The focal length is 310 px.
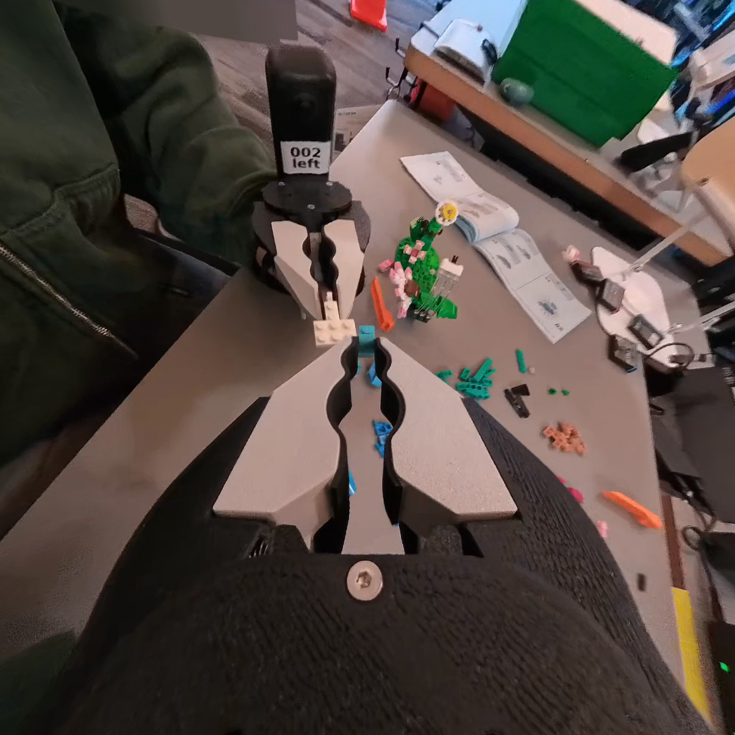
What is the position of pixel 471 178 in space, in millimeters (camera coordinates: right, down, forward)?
(189, -344, 562)

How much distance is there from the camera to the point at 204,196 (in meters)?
0.288

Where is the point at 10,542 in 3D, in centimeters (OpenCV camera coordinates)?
(-22.7, 11.1, 19.6)

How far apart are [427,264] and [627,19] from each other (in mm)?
686

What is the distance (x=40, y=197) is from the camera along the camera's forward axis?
214 mm

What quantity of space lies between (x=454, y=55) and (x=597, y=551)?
773mm

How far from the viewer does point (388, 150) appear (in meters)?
0.520

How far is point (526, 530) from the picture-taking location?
0.200 ft

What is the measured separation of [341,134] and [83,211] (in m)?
0.842

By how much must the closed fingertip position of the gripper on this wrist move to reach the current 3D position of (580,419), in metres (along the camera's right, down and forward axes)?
(0.279, 0.081, 0.250)

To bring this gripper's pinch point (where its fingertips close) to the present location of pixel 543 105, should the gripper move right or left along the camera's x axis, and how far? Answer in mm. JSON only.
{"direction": "right", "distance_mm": 342}

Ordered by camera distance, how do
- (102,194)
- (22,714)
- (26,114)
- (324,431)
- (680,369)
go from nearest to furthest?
1. (324,431)
2. (22,714)
3. (26,114)
4. (102,194)
5. (680,369)

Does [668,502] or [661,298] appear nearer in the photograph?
[668,502]

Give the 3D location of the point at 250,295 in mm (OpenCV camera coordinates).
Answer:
(-122, -75, 322)

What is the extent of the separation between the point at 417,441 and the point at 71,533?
263 millimetres

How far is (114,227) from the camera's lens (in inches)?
11.88

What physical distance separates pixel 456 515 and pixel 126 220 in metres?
0.430

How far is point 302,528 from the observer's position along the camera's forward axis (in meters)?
0.069

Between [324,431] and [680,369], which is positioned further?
[680,369]

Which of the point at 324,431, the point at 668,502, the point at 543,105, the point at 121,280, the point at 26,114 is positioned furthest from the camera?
the point at 543,105

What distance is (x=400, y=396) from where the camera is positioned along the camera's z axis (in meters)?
0.096

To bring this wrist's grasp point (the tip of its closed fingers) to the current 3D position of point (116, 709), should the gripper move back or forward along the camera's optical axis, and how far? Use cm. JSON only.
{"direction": "back", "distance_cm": 11.5}

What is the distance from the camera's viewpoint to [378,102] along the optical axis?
199.1 cm

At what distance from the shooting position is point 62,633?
0.187 metres

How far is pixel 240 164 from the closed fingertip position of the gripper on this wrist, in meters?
0.249

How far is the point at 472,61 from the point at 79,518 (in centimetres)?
82.4
